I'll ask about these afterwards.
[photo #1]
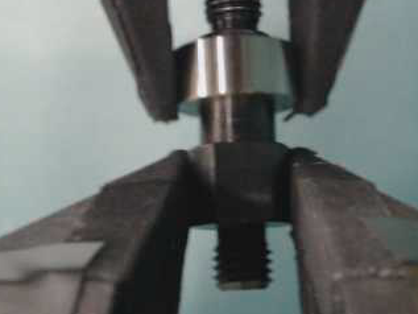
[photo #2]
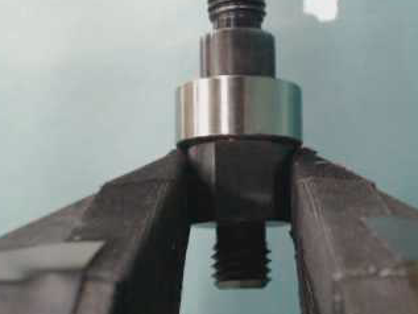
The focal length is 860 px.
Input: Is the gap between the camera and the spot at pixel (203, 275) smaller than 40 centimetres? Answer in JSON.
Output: {"estimate": true}
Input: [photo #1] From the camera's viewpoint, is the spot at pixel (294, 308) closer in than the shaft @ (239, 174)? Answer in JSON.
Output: {"estimate": false}
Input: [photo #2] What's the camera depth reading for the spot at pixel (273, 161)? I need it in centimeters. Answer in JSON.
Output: {"estimate_cm": 15.4}
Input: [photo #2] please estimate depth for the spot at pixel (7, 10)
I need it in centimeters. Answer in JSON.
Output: {"estimate_cm": 29.0}
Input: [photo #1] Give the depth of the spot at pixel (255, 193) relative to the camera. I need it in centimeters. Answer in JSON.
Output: {"estimate_cm": 15.5}
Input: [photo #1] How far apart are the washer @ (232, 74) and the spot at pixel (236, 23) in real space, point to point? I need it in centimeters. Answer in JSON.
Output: {"estimate_cm": 1.2}
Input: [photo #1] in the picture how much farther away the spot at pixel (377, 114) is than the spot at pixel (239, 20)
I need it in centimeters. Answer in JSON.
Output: {"estimate_cm": 8.2}
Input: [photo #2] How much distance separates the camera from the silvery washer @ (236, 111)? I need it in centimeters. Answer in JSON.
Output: {"estimate_cm": 15.5}
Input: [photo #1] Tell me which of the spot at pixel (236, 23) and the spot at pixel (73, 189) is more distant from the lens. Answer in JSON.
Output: {"estimate": "spot at pixel (73, 189)"}
